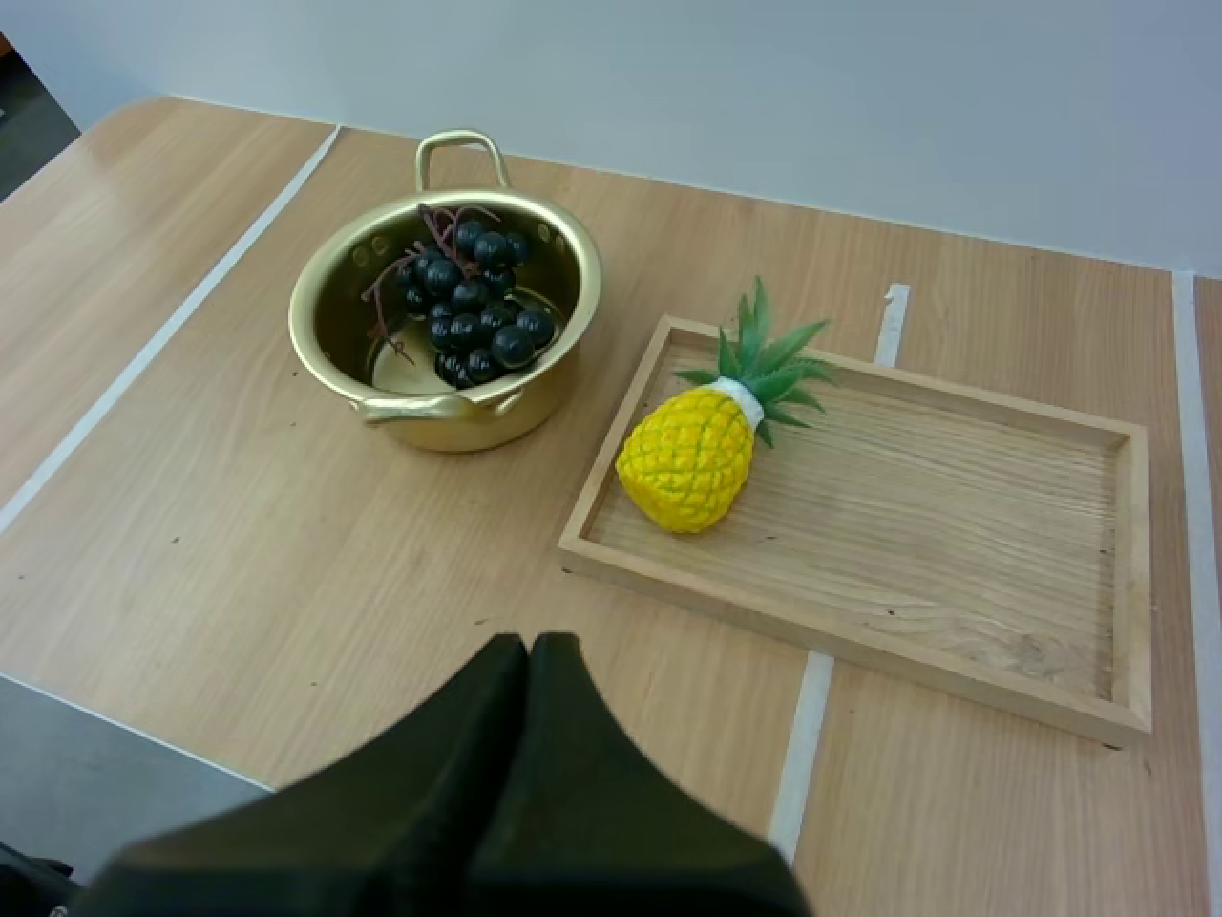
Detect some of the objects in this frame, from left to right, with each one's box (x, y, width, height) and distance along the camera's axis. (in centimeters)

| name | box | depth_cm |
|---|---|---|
| gold metal pot | [288, 130, 313, 321] | 40.9 |
| wooden tray | [559, 317, 592, 428] | 35.8 |
| yellow toy pineapple | [617, 277, 214, 256] | 33.0 |

